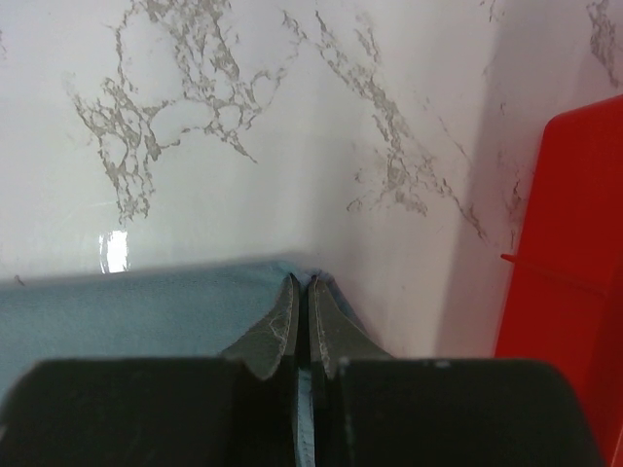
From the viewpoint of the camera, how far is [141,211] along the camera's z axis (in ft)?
0.48

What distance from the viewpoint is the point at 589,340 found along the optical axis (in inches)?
4.18

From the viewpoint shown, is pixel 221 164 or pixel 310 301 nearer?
pixel 310 301

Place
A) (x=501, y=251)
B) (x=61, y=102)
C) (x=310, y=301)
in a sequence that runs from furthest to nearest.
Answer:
(x=501, y=251)
(x=61, y=102)
(x=310, y=301)

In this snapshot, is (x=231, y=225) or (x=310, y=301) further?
(x=231, y=225)

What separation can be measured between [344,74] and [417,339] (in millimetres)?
113

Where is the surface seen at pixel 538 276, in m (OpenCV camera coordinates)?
(0.084, 0.016, 0.139)

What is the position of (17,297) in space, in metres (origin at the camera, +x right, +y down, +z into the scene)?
(-0.113, 0.024, 0.146)

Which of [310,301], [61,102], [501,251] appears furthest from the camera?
[501,251]

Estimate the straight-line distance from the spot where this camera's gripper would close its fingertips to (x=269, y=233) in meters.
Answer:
0.03

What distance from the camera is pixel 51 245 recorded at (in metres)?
0.14

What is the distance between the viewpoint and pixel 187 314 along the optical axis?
0.500 feet

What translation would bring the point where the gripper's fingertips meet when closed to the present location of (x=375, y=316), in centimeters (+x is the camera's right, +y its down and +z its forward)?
(3.0, 1.4, 1.2)

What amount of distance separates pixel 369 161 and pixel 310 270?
5.0 centimetres

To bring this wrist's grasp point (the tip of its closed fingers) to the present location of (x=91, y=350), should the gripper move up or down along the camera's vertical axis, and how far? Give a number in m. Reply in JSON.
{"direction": "down", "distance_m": 0.026}

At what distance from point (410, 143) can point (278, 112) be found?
53mm

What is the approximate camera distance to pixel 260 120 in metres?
0.14

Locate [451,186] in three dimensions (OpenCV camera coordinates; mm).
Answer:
(58, -20, 156)

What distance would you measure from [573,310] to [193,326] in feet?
0.44

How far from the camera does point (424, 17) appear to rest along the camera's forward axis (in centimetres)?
14.5

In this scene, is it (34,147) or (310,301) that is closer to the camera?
(310,301)

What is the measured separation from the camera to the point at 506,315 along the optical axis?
16.1 cm

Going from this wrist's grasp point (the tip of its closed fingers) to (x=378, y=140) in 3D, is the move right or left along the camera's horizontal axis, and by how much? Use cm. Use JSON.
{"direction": "right", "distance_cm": 2.9}

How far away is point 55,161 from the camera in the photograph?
0.14 m

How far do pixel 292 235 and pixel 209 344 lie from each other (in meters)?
0.06

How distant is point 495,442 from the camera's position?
1.15 inches

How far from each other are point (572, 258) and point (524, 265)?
0.074ft
